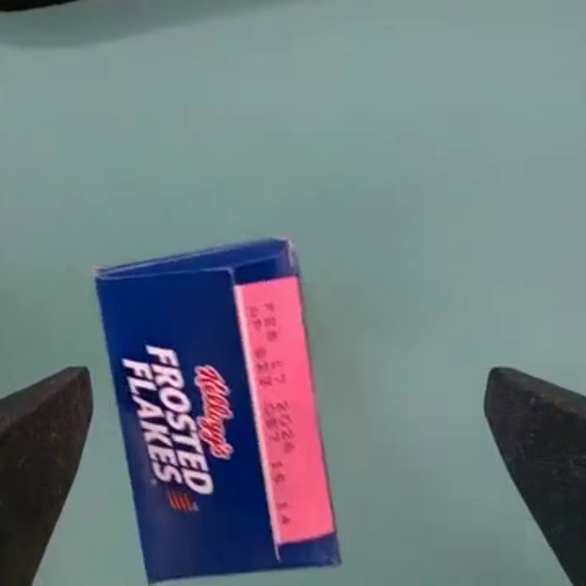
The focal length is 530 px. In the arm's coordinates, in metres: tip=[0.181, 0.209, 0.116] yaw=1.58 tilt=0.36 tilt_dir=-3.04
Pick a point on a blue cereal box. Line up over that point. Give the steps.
Blue cereal box: at (201, 308)
Going straight down, the gripper lands at: (292, 390)
Offset right in the image ≈ -0.018 m
Offset up in the image ≈ 0.017 m
Image right, in the arm's axes = (cos(yaw), sin(yaw)) = (cos(1.58), sin(1.58)) = (-0.009, 1.000)
Image up, in the arm's axes = (-sin(yaw), cos(yaw)) = (-1.000, -0.009)
Move = offset right × image right + offset up × image up = -0.018 × (-0.009, 1.000) + 0.017 × (-1.000, -0.009) = (-0.017, -0.018) m
New position = tip + move = (0.181, 0.209) + (-0.017, -0.018) = (0.164, 0.191) m
Distance to move = √((-0.017)² + (-0.018)²) = 0.025 m
Lined up already (within 0.02 m)? 0.025 ≥ 0.02, so no
